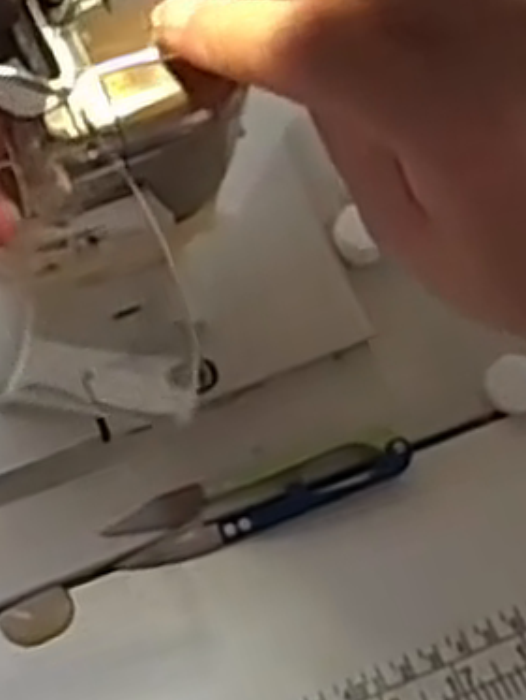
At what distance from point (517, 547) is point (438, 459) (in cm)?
3.8

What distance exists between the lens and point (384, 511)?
46.4 centimetres

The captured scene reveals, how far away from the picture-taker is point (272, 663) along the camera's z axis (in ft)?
1.449

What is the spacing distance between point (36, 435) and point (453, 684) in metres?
0.156

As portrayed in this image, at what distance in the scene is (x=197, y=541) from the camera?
45.3cm

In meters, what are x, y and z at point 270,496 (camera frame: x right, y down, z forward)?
(0.002, 0.049, 0.460)

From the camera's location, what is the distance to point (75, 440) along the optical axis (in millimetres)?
452

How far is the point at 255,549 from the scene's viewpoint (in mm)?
455

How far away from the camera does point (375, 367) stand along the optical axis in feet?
1.574

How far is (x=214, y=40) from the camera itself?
11.37 inches

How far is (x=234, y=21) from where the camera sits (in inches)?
11.28

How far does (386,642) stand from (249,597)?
1.80 inches

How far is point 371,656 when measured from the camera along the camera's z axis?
0.445 metres

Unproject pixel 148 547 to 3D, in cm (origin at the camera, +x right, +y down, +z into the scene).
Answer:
(-3.8, 6.5, 45.1)

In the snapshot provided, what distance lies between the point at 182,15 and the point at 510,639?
246 millimetres

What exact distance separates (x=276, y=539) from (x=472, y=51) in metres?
0.225

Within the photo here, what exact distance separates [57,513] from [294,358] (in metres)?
0.097

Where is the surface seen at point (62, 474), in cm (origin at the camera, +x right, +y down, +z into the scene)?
(-6.6, 4.1, 45.0)
